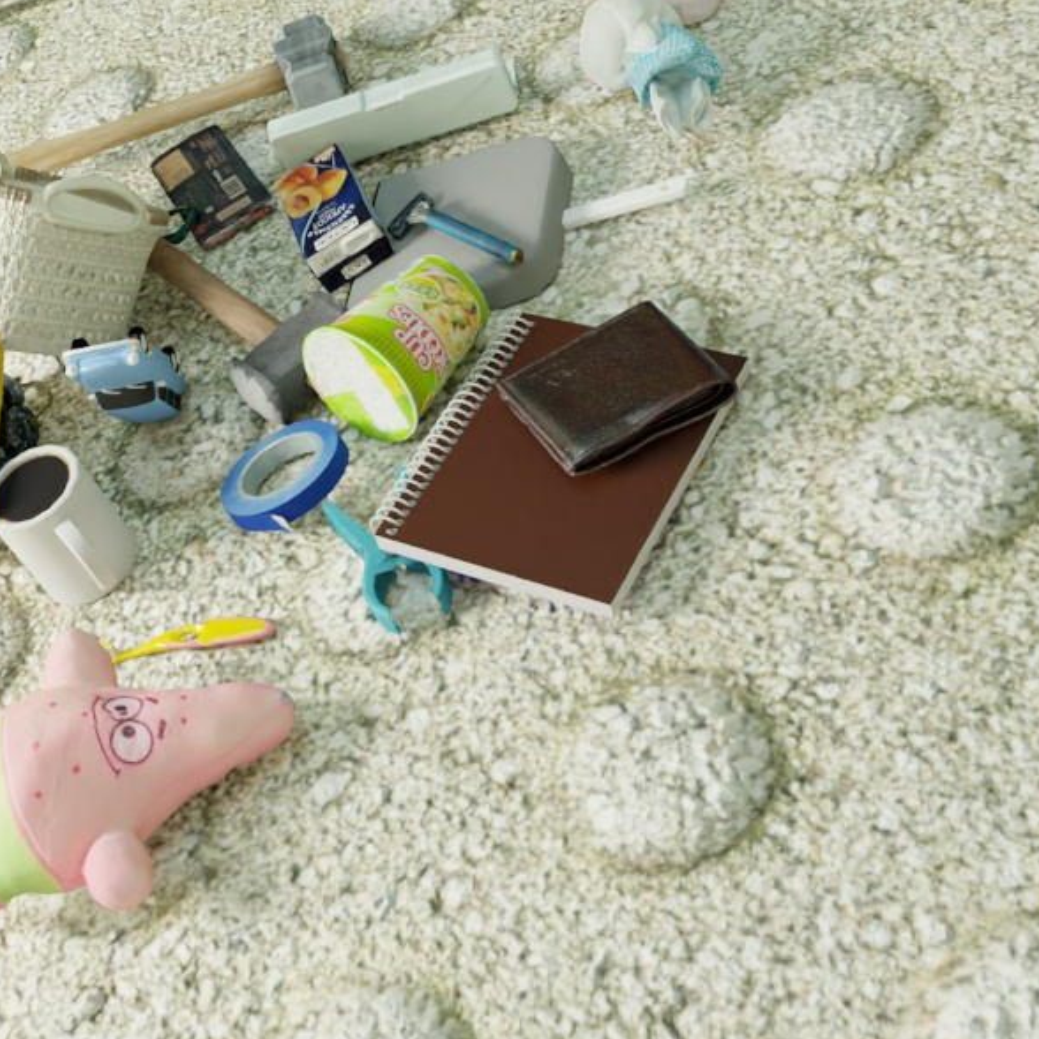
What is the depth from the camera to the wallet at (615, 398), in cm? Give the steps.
Edges: (536, 440), (703, 348)
Actual size across the view ~ 12.0 cm
Size in pixels = sqrt((703 - 536)**2 + (440 - 348)**2) = 191 px
Focal length ~ 1620 px
Distance from the camera = focal length * actual size / size in pixels = 1620 * 12.0 / 191 = 101.8 cm
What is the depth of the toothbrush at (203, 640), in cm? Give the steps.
Edges: (112, 654), (275, 628)
Actual size across the view ~ 10.9 cm
Size in pixels = sqrt((275 - 112)**2 + (654 - 628)**2) = 165 px
Distance from the camera = focal length * actual size / size in pixels = 1620 * 10.9 / 165 = 107.0 cm
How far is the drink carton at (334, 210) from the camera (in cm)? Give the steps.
Edges: (299, 164), (359, 277)
Actual size across the view ~ 10.0 cm
Size in pixels = sqrt((359 - 299)**2 + (277 - 164)**2) = 128 px
Distance from the camera = focal length * actual size / size in pixels = 1620 * 10.0 / 128 = 126.6 cm
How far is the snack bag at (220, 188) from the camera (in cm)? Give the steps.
Edges: (182, 140), (240, 231)
Actual size across the view ~ 9.4 cm
Size in pixels = sqrt((240 - 182)**2 + (231 - 140)**2) = 108 px
Distance from the camera = focal length * actual size / size in pixels = 1620 * 9.4 / 108 = 141.0 cm
